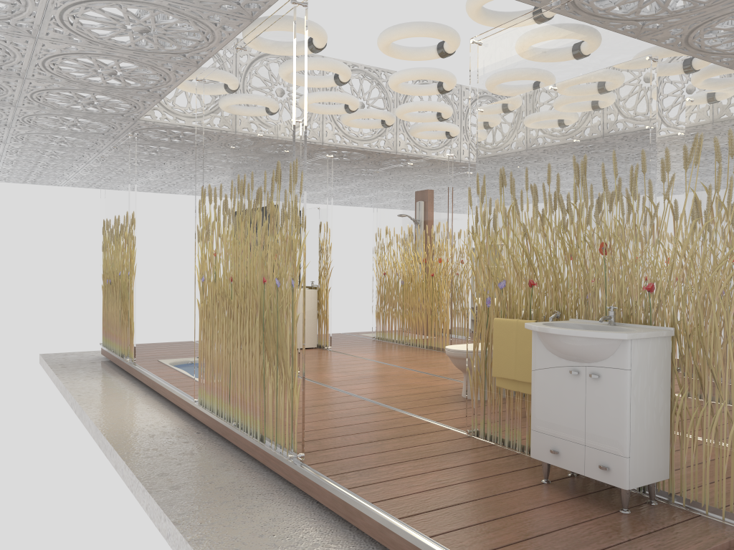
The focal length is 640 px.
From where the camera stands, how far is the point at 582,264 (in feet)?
11.1

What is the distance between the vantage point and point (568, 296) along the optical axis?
11.4 ft

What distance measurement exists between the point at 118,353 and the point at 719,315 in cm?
669

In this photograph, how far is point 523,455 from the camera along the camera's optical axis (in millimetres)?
3747

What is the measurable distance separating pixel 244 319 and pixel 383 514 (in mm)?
1750

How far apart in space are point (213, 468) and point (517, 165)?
2.65 m

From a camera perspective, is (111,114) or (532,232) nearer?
(532,232)

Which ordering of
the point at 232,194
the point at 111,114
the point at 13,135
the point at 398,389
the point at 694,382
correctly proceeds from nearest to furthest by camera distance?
the point at 694,382 → the point at 232,194 → the point at 398,389 → the point at 111,114 → the point at 13,135

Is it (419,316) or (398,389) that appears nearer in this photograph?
(398,389)

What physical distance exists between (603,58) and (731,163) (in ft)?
2.99

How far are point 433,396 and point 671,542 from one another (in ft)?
9.76

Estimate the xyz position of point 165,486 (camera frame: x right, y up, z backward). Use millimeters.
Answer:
(-1153, -1215, -3646)

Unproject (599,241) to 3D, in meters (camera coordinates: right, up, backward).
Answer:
(1.21, 0.17, -3.30)

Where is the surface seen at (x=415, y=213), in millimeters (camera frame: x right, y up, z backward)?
(675, 865, -8870)

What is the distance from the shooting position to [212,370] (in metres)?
4.69

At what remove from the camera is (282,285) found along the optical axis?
12.0ft

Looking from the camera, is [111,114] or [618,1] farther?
[111,114]

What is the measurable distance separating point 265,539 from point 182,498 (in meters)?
0.75

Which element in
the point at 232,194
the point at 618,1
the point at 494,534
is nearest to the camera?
the point at 494,534

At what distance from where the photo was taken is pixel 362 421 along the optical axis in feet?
14.9

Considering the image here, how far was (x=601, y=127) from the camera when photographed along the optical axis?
329 centimetres

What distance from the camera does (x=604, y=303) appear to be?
3.28 m

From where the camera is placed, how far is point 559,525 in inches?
108
